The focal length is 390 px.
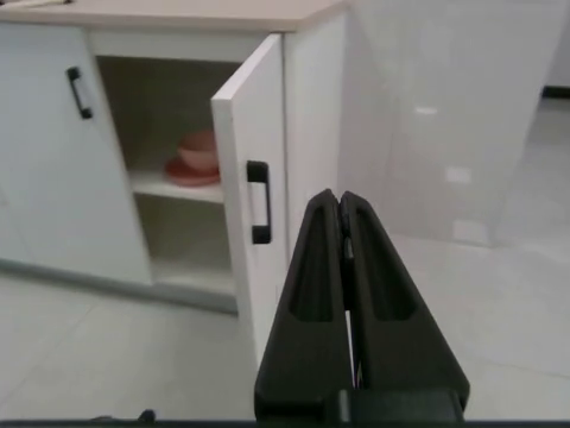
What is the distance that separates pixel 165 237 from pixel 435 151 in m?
0.91

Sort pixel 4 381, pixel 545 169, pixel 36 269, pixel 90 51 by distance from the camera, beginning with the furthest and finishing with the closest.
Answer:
pixel 545 169 → pixel 36 269 → pixel 4 381 → pixel 90 51

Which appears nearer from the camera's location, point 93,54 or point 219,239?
point 93,54

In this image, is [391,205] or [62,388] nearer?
[62,388]

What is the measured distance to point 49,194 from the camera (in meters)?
1.00

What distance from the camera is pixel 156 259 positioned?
45.37 inches

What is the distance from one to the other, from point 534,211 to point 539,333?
0.64 meters

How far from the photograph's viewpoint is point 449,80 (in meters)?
1.13

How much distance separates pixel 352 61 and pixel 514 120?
533 millimetres

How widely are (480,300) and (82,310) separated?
118.4cm

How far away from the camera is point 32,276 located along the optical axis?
129.3 cm

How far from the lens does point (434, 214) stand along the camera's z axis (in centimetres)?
135.2

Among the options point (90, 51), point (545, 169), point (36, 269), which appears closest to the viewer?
point (90, 51)

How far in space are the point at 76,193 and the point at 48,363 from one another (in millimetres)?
448

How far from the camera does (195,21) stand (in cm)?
65.1

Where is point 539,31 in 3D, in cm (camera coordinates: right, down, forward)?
(69.7, -50.1, 100.6)

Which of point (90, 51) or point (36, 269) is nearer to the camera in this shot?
point (90, 51)

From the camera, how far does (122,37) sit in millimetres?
718

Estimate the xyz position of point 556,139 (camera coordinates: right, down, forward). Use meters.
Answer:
(1.455, -0.399, 1.969)

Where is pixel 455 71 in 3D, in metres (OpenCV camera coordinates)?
(0.508, -0.424, 1.118)

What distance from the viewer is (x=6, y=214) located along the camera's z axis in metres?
1.10

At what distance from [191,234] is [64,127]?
470 mm

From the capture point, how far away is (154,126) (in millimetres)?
1220
